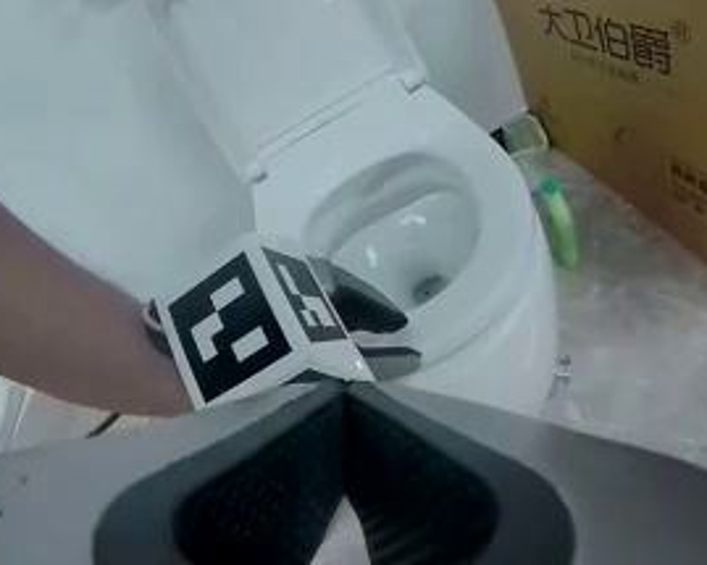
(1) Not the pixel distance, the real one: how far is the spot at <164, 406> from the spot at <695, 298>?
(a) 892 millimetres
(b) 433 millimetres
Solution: (a)
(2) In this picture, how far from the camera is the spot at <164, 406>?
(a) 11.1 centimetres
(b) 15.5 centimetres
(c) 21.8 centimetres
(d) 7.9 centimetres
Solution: (c)
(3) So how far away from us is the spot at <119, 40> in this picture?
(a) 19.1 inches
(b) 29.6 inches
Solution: (b)
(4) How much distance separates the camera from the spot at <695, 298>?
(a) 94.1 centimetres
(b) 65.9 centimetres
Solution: (b)
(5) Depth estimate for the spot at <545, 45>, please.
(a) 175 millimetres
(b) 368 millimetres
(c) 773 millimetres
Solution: (c)
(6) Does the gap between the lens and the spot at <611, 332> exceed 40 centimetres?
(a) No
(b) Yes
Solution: (b)
